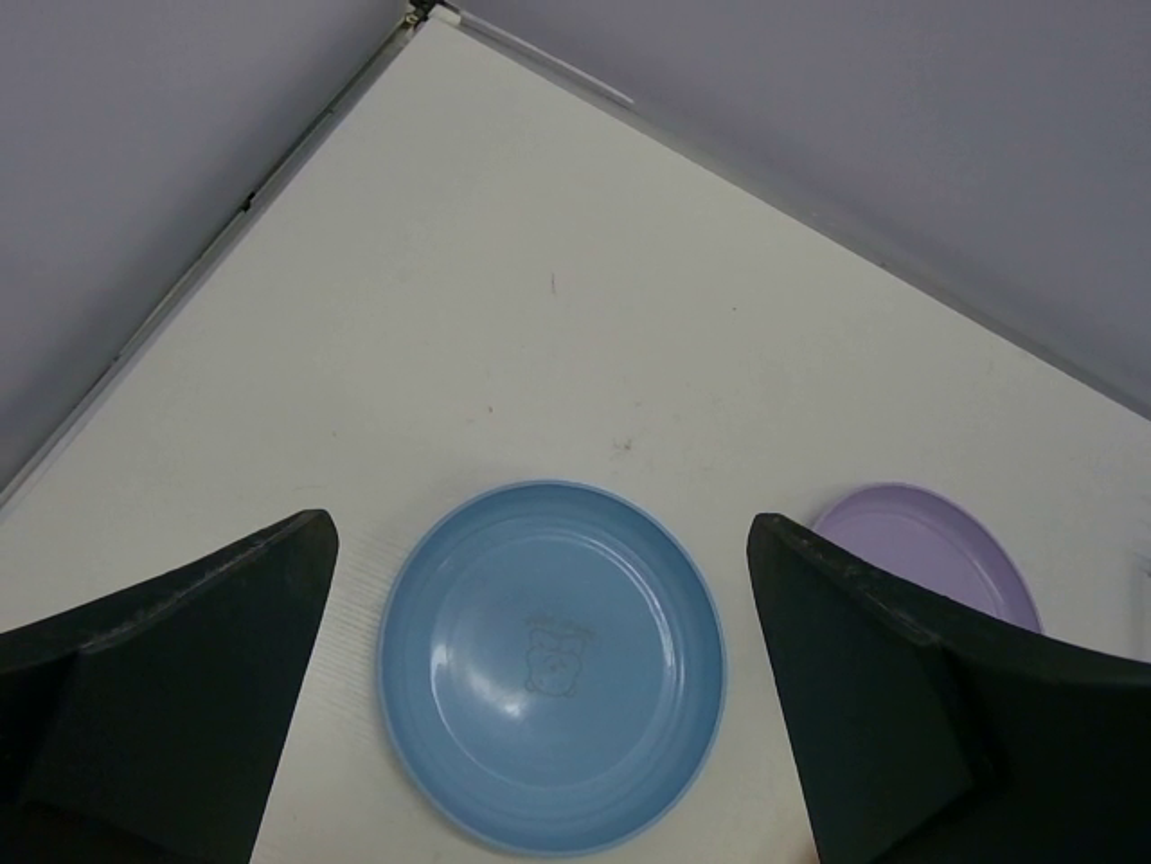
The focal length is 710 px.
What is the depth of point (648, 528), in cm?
43.2
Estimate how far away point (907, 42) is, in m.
0.508
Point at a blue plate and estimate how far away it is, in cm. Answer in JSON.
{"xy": [553, 661], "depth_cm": 39.9}
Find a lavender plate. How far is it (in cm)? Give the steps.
Location: (936, 549)
Endpoints: (838, 501), (1022, 580)
Apparent span = √((1022 - 838)² + (580 - 501)²) = 200 px
Real span ≈ 14.9 cm
Distance = focal length · real span / apparent span = 710 · 14.9 / 200 = 52.9 cm
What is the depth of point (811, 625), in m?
0.112
